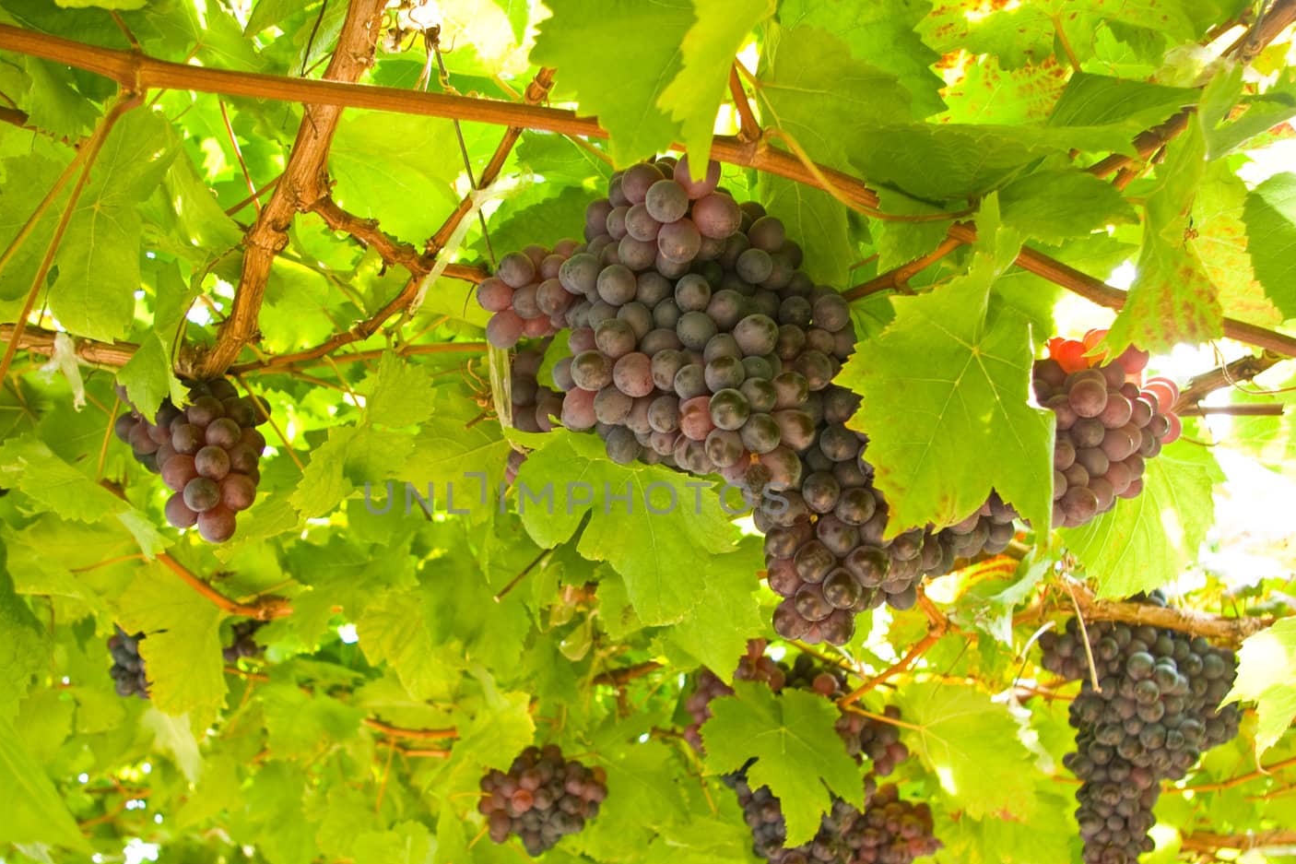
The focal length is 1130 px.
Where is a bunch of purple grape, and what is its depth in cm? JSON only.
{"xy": [725, 384], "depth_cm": 44.3}
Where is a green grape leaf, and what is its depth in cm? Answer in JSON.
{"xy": [954, 400], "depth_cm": 45.1}
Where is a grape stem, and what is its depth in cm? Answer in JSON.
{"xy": [35, 288], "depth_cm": 50.7}
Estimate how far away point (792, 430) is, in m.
0.453
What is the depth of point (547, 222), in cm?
57.4
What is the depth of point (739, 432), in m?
0.449
